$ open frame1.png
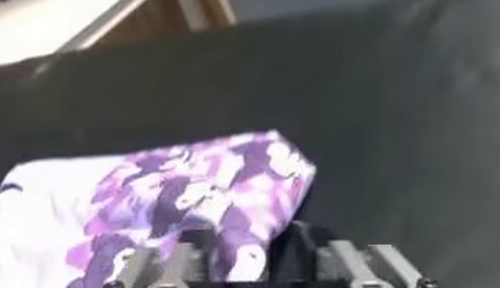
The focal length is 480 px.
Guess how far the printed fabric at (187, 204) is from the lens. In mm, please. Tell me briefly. Approximately 268 mm.
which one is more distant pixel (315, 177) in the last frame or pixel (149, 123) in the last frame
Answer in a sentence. That's pixel (149, 123) in the last frame.
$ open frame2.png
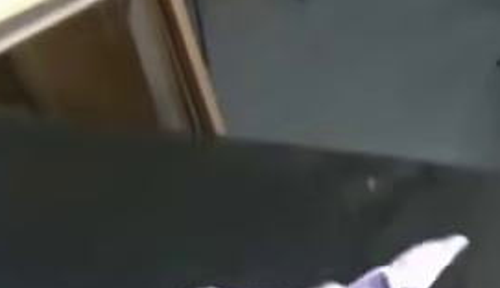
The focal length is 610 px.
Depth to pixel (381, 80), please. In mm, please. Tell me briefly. Looks like 2232 mm.
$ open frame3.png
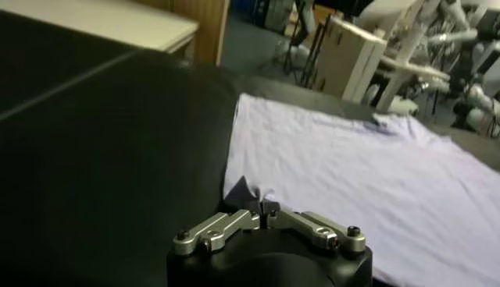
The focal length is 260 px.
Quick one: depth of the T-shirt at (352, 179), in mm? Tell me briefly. About 385 mm from the camera.
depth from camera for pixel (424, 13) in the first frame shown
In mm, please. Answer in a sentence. That's 418 mm.
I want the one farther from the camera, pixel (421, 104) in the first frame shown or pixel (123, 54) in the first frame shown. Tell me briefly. Farther: pixel (123, 54) in the first frame shown
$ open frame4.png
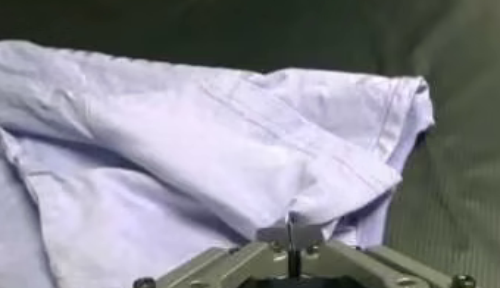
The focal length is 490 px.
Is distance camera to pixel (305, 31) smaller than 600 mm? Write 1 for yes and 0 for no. 1
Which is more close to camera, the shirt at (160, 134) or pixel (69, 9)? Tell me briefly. Should be the shirt at (160, 134).
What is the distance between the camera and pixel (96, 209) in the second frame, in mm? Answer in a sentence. The depth is 421 mm.
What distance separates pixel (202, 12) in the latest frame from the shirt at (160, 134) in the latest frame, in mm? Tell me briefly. Roughly 179 mm in a straight line.
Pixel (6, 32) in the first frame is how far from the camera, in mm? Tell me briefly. About 1073 mm from the camera.
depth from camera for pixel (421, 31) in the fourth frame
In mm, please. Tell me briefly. About 353 mm from the camera.
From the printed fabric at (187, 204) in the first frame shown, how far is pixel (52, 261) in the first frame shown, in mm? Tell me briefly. Roughly 93 mm in a straight line.
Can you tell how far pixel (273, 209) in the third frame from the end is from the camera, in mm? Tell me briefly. Approximately 379 mm.
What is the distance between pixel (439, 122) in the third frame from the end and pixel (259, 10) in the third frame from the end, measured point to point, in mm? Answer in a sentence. That's roughly 1460 mm.
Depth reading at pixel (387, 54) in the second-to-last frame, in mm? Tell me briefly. Roughly 1474 mm.
